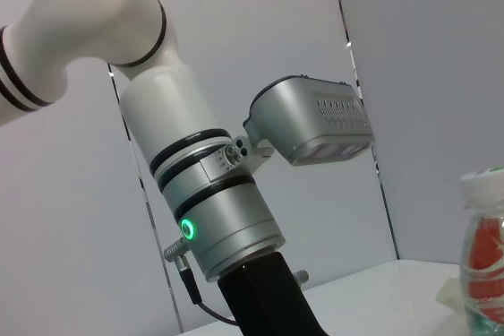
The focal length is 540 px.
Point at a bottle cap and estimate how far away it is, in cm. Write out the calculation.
Location: (497, 184)
Edge pixels: (486, 170), (494, 203)
Apparent size = √((494 - 486)² + (203 - 170)²) = 34 px
True size ≈ 1.9 cm
Distance = focal length · true size / apparent size = 540 · 1.9 / 34 = 30.2 cm
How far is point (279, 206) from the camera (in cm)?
92.5
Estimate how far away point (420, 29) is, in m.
0.787
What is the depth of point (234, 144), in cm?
37.1
